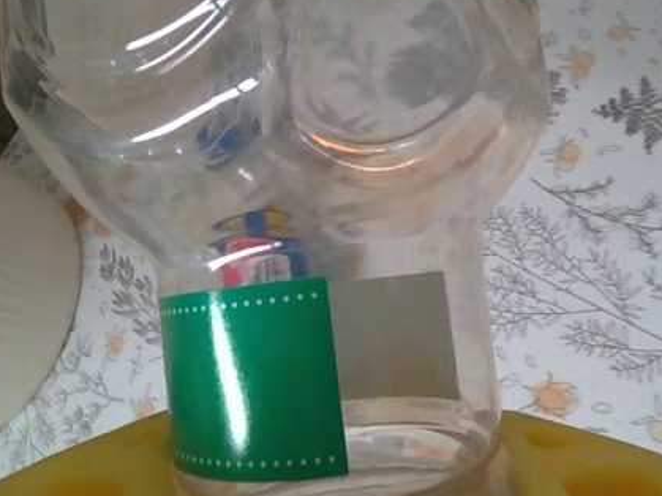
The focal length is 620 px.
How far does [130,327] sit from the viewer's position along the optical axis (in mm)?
454

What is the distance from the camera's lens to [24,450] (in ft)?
1.529

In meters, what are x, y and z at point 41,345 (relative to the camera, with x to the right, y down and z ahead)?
(-0.214, 0.072, 0.465)

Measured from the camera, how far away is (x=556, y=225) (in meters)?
0.334

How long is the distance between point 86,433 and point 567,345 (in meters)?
0.329

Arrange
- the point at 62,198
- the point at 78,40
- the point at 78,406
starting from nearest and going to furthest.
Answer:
the point at 78,40, the point at 78,406, the point at 62,198

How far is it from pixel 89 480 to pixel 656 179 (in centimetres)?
32.0

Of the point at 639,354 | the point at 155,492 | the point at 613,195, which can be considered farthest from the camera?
the point at 613,195

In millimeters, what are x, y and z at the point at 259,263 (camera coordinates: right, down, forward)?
(-5, 1, 47)

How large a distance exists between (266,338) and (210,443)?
2.6 centimetres

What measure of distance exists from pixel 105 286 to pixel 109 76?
16.48 inches

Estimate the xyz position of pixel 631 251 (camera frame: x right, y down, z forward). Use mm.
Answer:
(154, 2, 313)

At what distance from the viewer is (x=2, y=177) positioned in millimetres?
454

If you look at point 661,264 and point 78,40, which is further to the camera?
point 661,264

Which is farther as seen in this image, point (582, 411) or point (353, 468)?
point (582, 411)

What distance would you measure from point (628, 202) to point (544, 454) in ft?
0.925

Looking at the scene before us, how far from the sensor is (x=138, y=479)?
0.236ft

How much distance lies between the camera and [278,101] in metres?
0.077

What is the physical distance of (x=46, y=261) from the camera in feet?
1.524

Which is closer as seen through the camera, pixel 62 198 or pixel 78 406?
pixel 78 406

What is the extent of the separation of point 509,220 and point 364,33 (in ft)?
0.932

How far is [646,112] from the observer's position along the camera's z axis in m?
0.328

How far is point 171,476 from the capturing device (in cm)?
7.2
